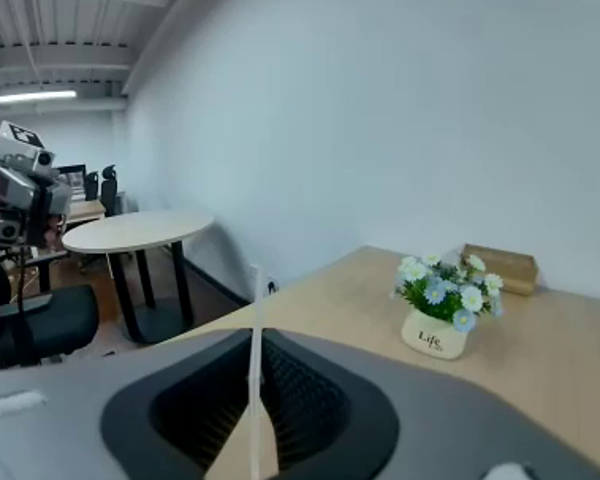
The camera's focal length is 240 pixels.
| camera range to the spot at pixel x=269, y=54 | 104.4 cm |
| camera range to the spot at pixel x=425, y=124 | 71.7 cm |
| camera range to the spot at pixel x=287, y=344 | 9.2 cm |
